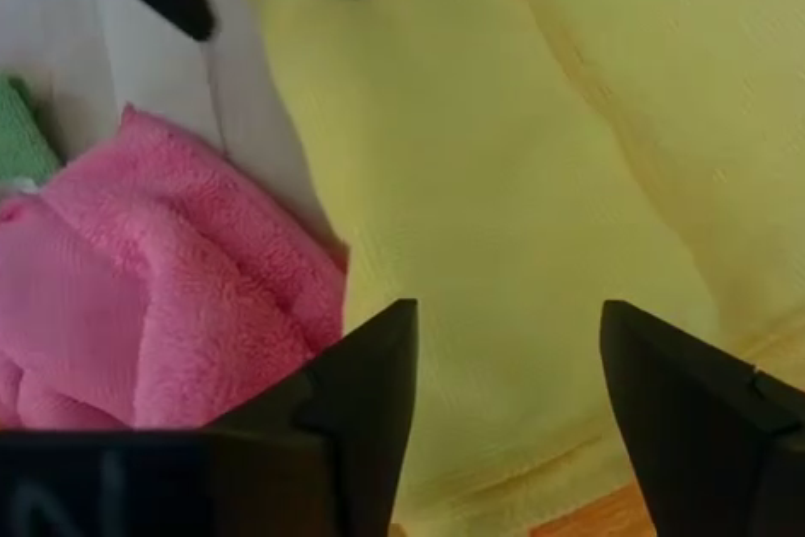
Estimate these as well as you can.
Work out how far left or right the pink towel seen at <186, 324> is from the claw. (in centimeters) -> left by 8.6 cm
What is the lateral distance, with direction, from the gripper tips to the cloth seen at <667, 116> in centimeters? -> right by 4.9 cm
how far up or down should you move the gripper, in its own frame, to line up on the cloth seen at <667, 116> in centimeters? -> up by 3.2 cm
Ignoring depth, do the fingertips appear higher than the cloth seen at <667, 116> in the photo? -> no
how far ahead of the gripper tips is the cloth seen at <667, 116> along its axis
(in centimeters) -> 7.2 cm
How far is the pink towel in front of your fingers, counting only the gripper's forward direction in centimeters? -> 3.4 cm
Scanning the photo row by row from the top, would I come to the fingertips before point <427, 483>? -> yes
